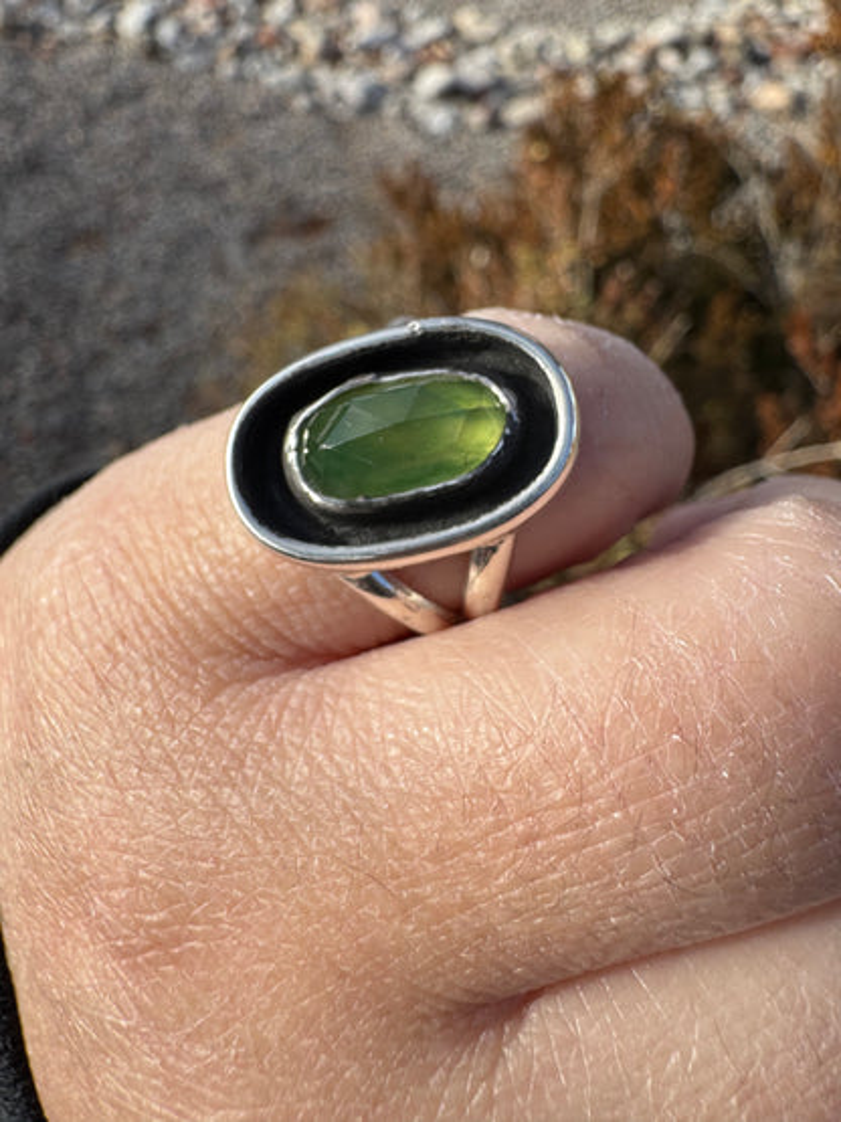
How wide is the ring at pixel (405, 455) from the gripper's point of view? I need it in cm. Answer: 2.0 centimeters
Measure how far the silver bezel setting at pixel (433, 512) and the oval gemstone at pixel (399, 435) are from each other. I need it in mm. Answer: 5 millimeters
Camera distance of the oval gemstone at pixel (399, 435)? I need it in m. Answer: 0.095 meters
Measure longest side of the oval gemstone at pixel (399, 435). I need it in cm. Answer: 1.2 centimeters
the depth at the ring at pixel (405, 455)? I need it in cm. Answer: 9.5 centimeters
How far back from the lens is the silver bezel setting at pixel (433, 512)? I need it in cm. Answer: 9.3 centimeters
